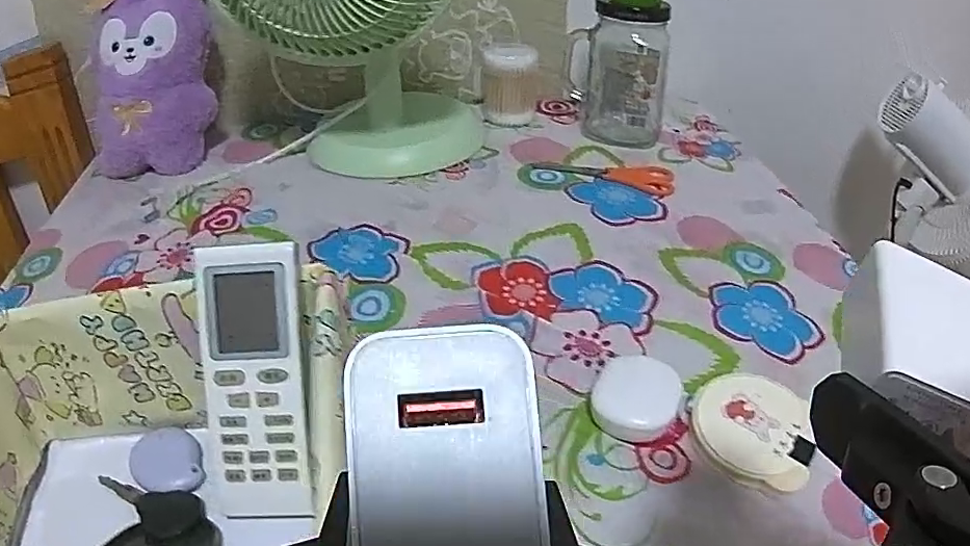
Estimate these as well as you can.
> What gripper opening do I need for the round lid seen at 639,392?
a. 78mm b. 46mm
b. 46mm
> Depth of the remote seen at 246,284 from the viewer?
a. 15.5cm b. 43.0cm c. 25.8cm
c. 25.8cm
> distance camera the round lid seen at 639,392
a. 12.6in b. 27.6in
a. 12.6in
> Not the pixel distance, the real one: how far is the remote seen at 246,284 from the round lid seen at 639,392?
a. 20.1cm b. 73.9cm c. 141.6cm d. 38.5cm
a. 20.1cm
